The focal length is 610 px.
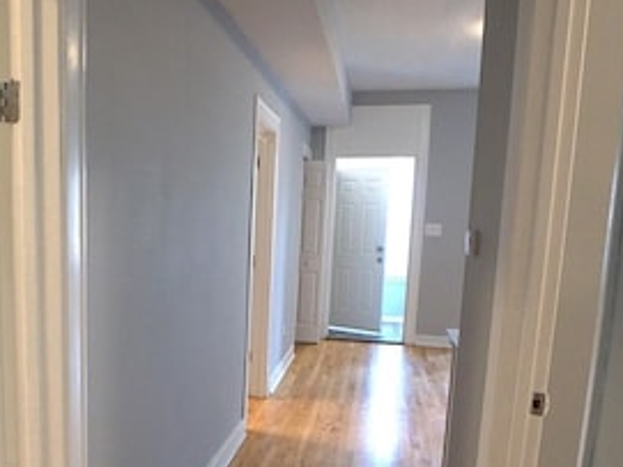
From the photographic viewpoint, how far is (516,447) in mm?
1542

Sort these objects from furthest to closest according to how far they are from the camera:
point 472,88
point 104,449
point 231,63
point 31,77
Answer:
point 472,88, point 231,63, point 104,449, point 31,77

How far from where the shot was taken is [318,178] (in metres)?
6.77

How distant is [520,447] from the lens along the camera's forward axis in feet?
5.05

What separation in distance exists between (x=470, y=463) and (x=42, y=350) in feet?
4.09

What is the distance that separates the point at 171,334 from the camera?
7.45ft

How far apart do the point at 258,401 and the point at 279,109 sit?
2.17m

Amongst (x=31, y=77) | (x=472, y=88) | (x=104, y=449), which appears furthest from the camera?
(x=472, y=88)

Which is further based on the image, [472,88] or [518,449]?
[472,88]

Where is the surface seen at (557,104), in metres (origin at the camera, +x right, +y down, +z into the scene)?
(0.52, -0.27, 1.51)

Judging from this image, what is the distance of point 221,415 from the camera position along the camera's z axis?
10.4ft

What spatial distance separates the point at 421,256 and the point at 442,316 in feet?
2.25

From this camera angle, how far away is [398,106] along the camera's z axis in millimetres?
6875

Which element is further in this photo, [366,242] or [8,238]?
[366,242]

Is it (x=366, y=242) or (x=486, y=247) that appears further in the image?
(x=366, y=242)

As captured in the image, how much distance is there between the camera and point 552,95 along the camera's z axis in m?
1.51

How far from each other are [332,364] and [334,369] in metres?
0.19

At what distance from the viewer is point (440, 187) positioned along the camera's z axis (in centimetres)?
681

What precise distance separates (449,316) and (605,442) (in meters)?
6.13

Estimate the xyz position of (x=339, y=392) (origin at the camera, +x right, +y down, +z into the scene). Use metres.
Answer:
(0.20, 1.30, 4.88)

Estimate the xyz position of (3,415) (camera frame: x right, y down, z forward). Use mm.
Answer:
(-844, 494, 1494)

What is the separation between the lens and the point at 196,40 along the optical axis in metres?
2.50

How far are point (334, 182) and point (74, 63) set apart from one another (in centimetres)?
563
